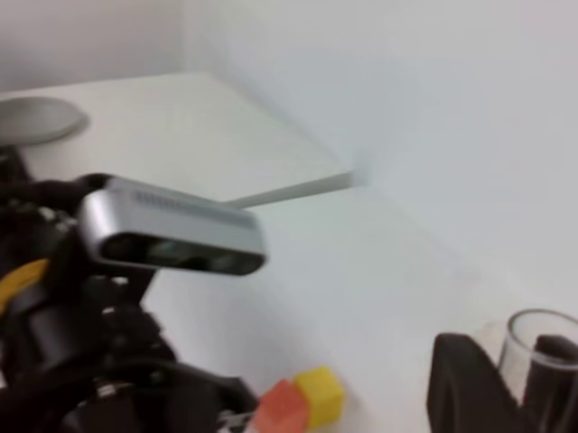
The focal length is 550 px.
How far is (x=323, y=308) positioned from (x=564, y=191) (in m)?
0.278

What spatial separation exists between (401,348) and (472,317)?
108 mm

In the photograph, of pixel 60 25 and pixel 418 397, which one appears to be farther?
pixel 60 25

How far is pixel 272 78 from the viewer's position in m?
1.110

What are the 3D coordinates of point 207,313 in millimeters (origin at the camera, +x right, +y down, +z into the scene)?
(-76, 86, 582)

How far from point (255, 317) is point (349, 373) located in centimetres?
11.8

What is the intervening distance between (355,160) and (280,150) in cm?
15.0

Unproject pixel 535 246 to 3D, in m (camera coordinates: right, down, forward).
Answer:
(0.287, 0.016, 0.622)

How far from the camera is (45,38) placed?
1326mm

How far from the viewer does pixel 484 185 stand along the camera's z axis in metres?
0.670

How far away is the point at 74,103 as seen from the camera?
1.104m

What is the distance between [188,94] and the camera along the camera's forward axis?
46.38 inches

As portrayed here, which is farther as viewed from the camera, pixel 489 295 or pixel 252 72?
pixel 252 72

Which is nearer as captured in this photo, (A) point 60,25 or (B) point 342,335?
(B) point 342,335

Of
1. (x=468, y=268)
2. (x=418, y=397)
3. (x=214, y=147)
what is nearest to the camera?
(x=418, y=397)

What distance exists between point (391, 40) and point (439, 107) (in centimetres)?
13.1

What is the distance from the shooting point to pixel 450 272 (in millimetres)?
688

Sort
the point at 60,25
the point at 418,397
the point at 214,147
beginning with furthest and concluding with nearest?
the point at 60,25
the point at 214,147
the point at 418,397

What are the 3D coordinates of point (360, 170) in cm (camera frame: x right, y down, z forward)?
(13.3, -10.1, 89.9)

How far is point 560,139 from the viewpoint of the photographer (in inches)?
22.37

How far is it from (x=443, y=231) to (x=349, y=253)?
0.462 feet

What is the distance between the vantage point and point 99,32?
4.575 feet

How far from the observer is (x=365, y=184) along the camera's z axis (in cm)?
89.8
